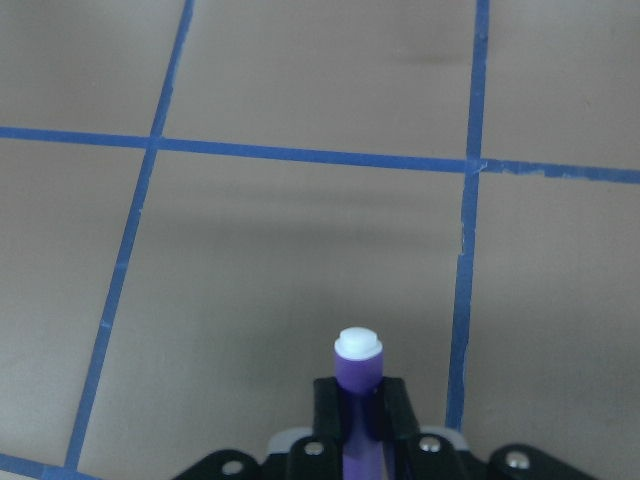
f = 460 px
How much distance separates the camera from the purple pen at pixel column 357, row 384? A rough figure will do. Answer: 15 centimeters
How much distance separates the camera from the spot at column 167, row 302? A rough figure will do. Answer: 32 centimeters
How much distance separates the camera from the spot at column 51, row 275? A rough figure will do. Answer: 34 centimeters
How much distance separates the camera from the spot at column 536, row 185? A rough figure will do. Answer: 31 centimeters
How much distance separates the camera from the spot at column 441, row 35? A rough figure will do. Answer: 35 centimeters
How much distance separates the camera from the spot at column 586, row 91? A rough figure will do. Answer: 32 centimeters
